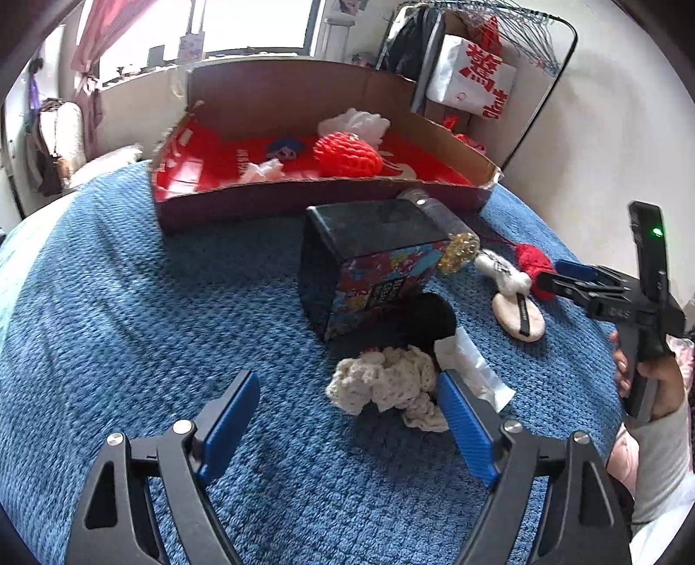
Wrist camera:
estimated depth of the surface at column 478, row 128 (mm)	955
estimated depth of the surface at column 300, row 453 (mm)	110
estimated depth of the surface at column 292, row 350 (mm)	145
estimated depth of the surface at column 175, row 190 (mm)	184
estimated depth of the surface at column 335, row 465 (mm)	109
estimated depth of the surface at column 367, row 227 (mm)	120
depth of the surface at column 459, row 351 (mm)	133
